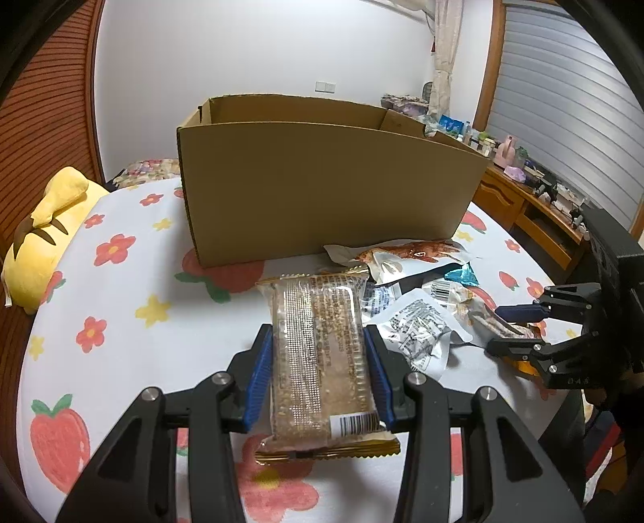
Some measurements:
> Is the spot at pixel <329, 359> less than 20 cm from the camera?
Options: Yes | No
Yes
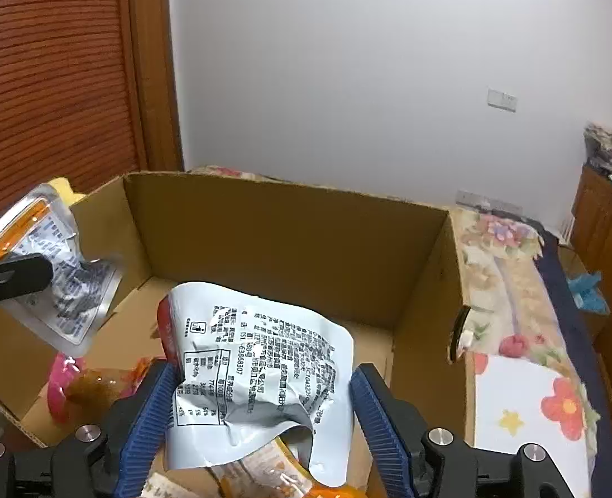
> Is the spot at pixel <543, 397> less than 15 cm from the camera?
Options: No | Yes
No
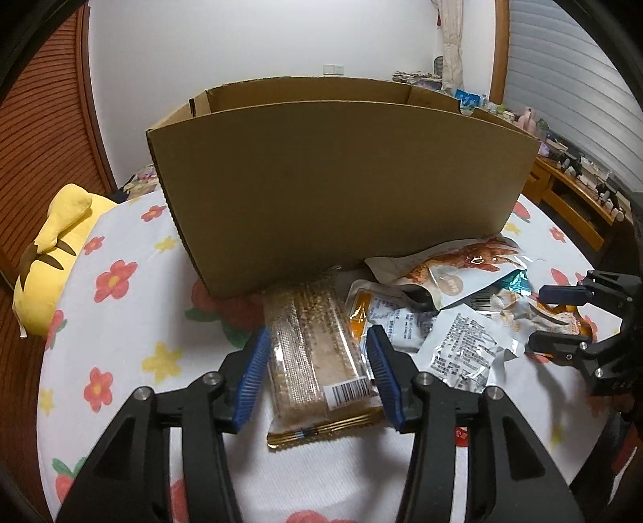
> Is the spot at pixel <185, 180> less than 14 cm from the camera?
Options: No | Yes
Yes
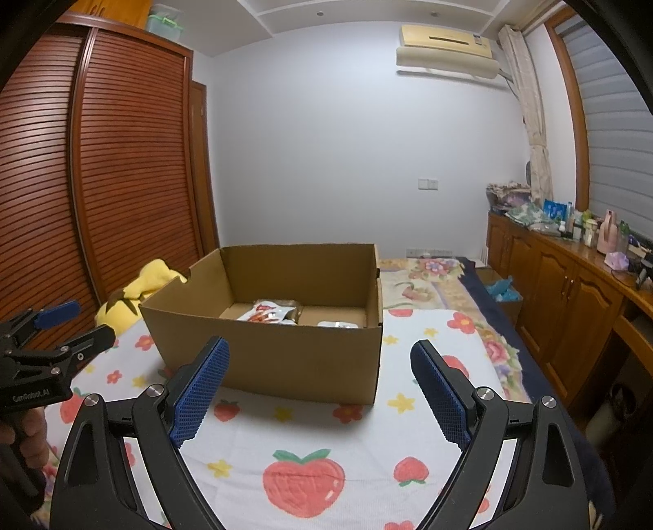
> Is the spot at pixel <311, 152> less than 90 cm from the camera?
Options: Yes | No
No
